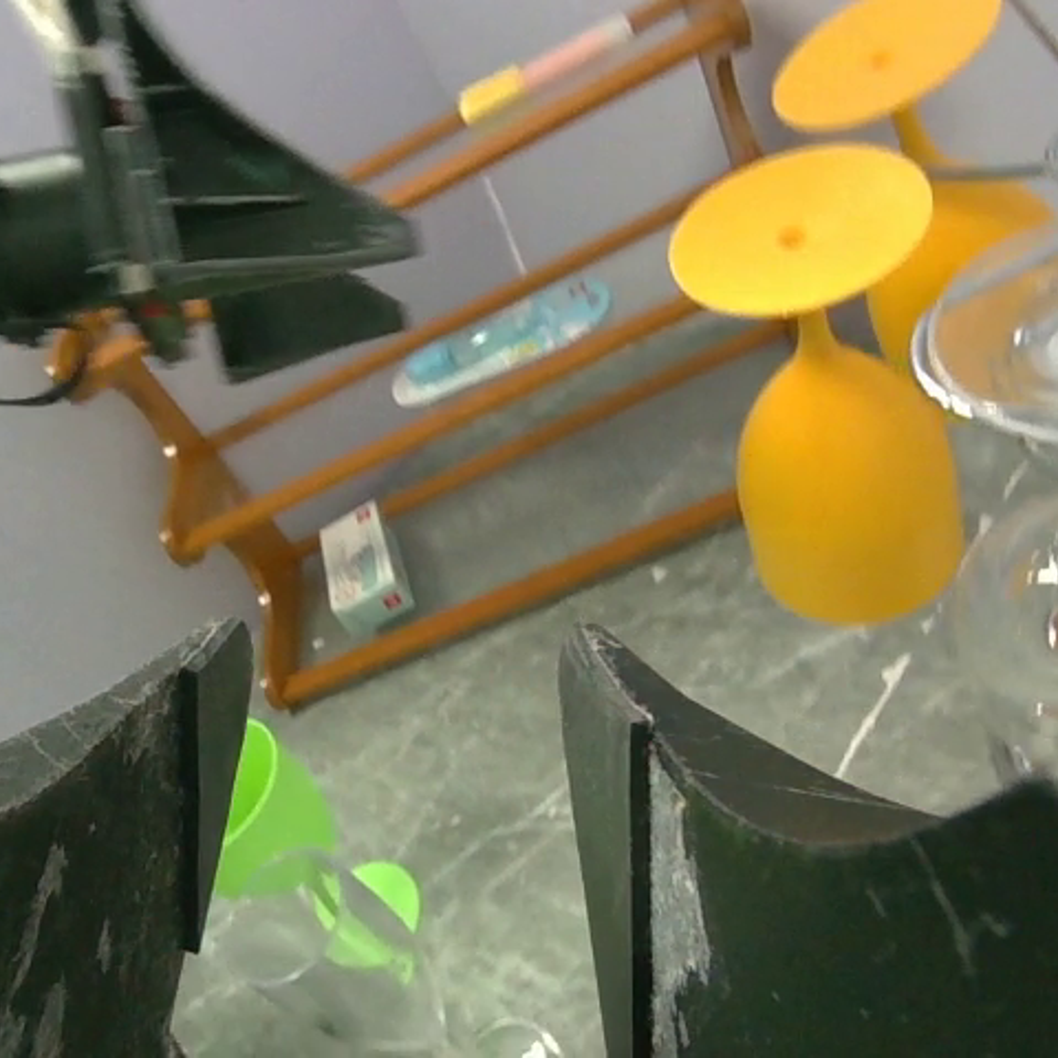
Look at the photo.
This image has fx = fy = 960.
What's the small box at (366,585)'s width, in cm? Answer in a sentence.

That'd be about 6.1 centimeters.

Say how far the small box at (366,585) is from the disc at (810,221). (in cm) Tell me briefly.

About 50.1 centimeters apart.

